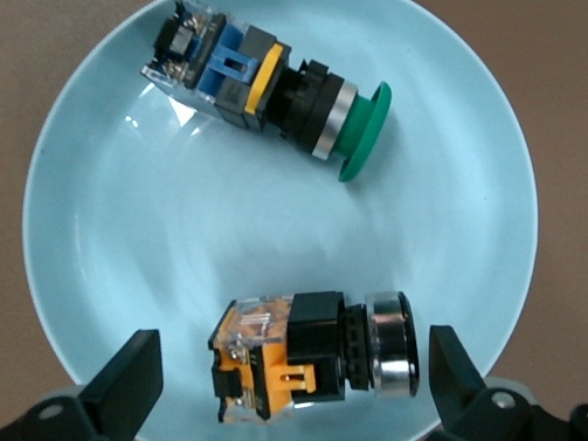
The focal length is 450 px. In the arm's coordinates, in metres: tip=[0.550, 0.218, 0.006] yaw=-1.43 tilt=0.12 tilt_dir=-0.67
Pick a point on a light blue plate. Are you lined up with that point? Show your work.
Light blue plate: pixel (123, 231)
Going straight down, the gripper lands at: (297, 336)
Error right in the image ≈ -0.065 m
Error up in the image ≈ 0.039 m
Image right, in the arm's axes = (cos(yaw), sin(yaw)) = (cos(-1.43), sin(-1.43)) = (0.140, -0.990)
Image up, in the arm's axes = (-sin(yaw), cos(yaw)) = (0.990, 0.140)
Move = error right × image right + error up × image up = -0.065 × (0.140, -0.990) + 0.039 × (0.990, 0.140) = (0.030, 0.070) m
Goal = tip + move = (0.550, 0.218) + (0.030, 0.070) = (0.580, 0.288) m
Distance to move = √(0.030² + 0.070²) = 0.076 m
Lined up (within 0.02 m)? 0.076 ≥ 0.02, so no
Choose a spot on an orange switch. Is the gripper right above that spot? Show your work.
Orange switch: pixel (304, 356)
Going straight down, the gripper lands at: (297, 336)
Error right in the image ≈ 0.002 m
Error up in the image ≈ 0.001 m
Image right, in the arm's axes = (cos(yaw), sin(yaw)) = (cos(-1.43), sin(-1.43)) = (0.140, -0.990)
Image up, in the arm's axes = (-sin(yaw), cos(yaw)) = (0.990, 0.140)
Move = error right × image right + error up × image up = 0.002 × (0.140, -0.990) + 0.001 × (0.990, 0.140) = (0.001, -0.002) m
Goal = tip + move = (0.550, 0.218) + (0.001, -0.002) = (0.551, 0.216) m
Distance to move = √(0.001² + (-0.002)²) = 0.002 m
Lined up (within 0.02 m)? 0.002 < 0.02, so yes
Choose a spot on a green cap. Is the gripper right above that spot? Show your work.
Green cap: pixel (361, 130)
Going straight down, the gripper lands at: (297, 336)
Error right in the image ≈ 0.024 m
Error up in the image ≈ 0.073 m
Image right, in the arm's axes = (cos(yaw), sin(yaw)) = (cos(-1.43), sin(-1.43)) = (0.140, -0.990)
Image up, in the arm's axes = (-sin(yaw), cos(yaw)) = (0.990, 0.140)
Move = error right × image right + error up × image up = 0.024 × (0.140, -0.990) + 0.073 × (0.990, 0.140) = (0.076, -0.014) m
Goal = tip + move = (0.550, 0.218) + (0.076, -0.014) = (0.626, 0.204) m
Distance to move = √(0.076² + (-0.014)²) = 0.077 m
Lined up (within 0.02 m)? 0.077 ≥ 0.02, so no
